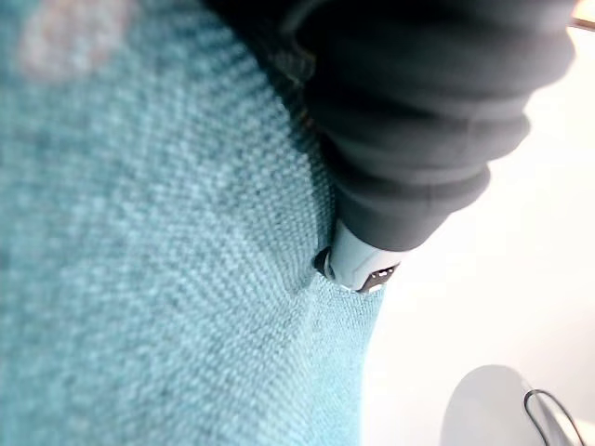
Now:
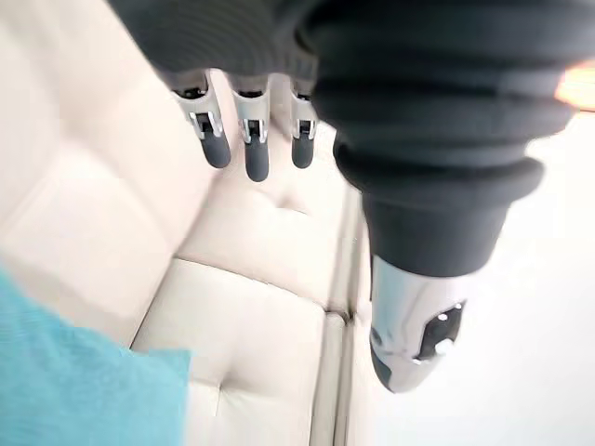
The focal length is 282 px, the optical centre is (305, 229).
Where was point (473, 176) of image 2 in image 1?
moved
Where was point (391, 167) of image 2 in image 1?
on the gripper
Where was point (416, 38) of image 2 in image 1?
on the gripper
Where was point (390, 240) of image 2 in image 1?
on the gripper
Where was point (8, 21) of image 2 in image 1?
out of view
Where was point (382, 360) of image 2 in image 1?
moved
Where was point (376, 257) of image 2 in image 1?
on the gripper
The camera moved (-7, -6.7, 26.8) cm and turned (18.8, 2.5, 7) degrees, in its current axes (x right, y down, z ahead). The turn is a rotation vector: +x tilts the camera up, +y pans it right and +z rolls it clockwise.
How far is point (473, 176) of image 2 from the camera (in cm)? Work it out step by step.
Match in image 1: it moved, so can't triangulate
Depth by eye: about 6.1 cm
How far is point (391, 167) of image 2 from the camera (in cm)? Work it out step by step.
Match in image 1: it moves with the camera, so can't triangulate
Depth by eye: about 6.6 cm
